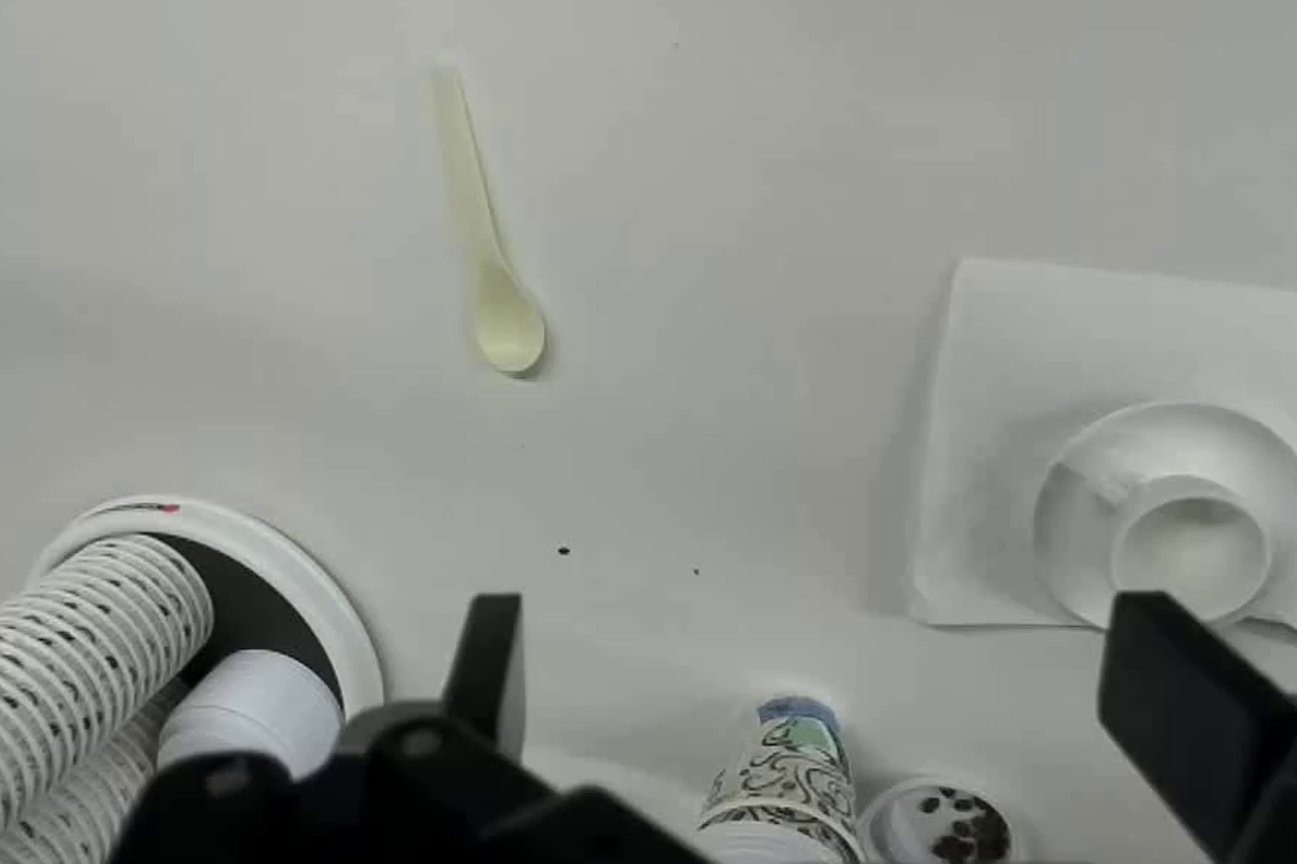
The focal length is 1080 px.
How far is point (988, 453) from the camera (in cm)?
51.1
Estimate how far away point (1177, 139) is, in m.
0.45
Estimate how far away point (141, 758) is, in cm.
60.6
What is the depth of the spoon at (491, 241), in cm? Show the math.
Real span ~ 14.3 cm
Endpoints: (459, 76), (518, 375)
Span in pixels = sqrt((518 - 459)**2 + (375 - 76)**2) = 305 px
Distance = focal length * real span / span in pixels = 1080 * 14.3 / 305 = 50.6 cm
